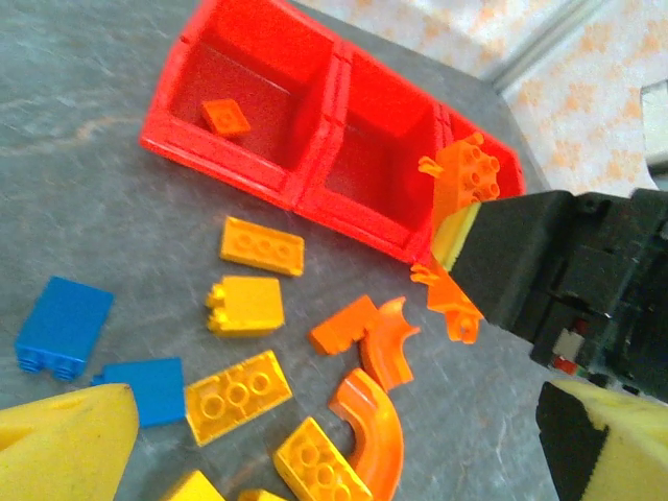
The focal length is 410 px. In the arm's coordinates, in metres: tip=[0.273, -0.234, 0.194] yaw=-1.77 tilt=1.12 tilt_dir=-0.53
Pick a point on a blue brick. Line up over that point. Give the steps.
Blue brick: at (58, 334)
Spot straight below the gripper: (155, 468)
Gap right in the picture ≈ -0.065 m
Gap up in the picture ≈ 0.054 m
Picture right, in the arm's axes = (cos(yaw), sin(yaw)) = (cos(-1.77), sin(-1.77)) = (-0.198, -0.980)
Picture up, in the arm's axes = (-sin(yaw), cos(yaw)) = (0.980, -0.198)
Move = gap right × picture right + gap up × picture up = -0.065 × (-0.198, -0.980) + 0.054 × (0.980, -0.198) = (0.066, 0.053) m
Goal = tip + move = (0.273, -0.234) + (0.066, 0.053) = (0.339, -0.181) m
Distance to move = √(0.066² + 0.053²) = 0.085 m
Lined up before moving (within 0.02 m)? 0.085 ≥ 0.02, so no
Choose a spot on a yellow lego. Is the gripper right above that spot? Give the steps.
Yellow lego: at (231, 397)
Spot straight below the gripper: (155, 468)
Gap right in the picture ≈ 0.031 m
Gap up in the picture ≈ 0.039 m
Picture right, in the arm's axes = (cos(yaw), sin(yaw)) = (cos(-1.77), sin(-1.77)) = (-0.198, -0.980)
Picture up, in the arm's axes = (-sin(yaw), cos(yaw)) = (0.980, -0.198)
Move = gap right × picture right + gap up × picture up = 0.031 × (-0.198, -0.980) + 0.039 × (0.980, -0.198) = (0.032, -0.038) m
Goal = tip + move = (0.273, -0.234) + (0.032, -0.038) = (0.305, -0.272) m
Distance to move = √(0.032² + (-0.038)²) = 0.050 m
Lined up (within 0.02 m)? 0.050 ≥ 0.02, so no
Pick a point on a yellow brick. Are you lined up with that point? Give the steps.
Yellow brick: at (248, 244)
Spot straight below the gripper: (155, 468)
Gap right in the picture ≈ 0.033 m
Gap up in the picture ≈ 0.151 m
Picture right, in the arm's axes = (cos(yaw), sin(yaw)) = (cos(-1.77), sin(-1.77)) = (-0.198, -0.980)
Picture up, in the arm's axes = (-sin(yaw), cos(yaw)) = (0.980, -0.198)
Move = gap right × picture right + gap up × picture up = 0.033 × (-0.198, -0.980) + 0.151 × (0.980, -0.198) = (0.141, -0.062) m
Goal = tip + move = (0.273, -0.234) + (0.141, -0.062) = (0.414, -0.296) m
Distance to move = √(0.141² + (-0.062)²) = 0.154 m
Lined up (within 0.02 m)? 0.154 ≥ 0.02, so no
